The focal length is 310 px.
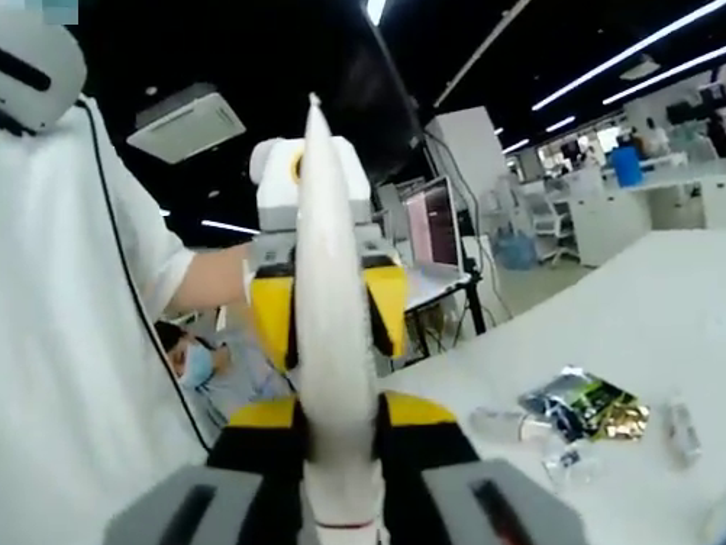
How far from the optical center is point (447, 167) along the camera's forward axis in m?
4.586

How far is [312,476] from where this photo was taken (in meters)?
0.092

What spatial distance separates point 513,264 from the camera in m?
3.496

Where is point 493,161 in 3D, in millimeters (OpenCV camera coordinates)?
(2132, -1761, 4351)

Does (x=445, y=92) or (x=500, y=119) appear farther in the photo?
(x=500, y=119)

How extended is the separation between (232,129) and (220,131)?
0.126 metres

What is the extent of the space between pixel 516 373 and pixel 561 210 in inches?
121.97

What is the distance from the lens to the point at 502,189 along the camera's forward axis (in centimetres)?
379.2

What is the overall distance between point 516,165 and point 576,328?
567.2 centimetres

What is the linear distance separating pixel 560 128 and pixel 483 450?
6033 millimetres

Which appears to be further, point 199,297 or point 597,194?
point 597,194

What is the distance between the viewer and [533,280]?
2.841 m

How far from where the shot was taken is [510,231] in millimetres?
3761

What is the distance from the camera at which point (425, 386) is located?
1.766ft

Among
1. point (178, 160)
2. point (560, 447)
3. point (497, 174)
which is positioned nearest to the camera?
point (560, 447)

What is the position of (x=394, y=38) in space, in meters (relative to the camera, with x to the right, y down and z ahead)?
(0.372, -2.392, 2.424)

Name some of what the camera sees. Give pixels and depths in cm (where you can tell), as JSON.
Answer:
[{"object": "sachet", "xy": [586, 408]}, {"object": "small clear bottle", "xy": [506, 425]}, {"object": "tube", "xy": [325, 335], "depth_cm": 9.2}]

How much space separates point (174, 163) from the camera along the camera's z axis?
276.2cm
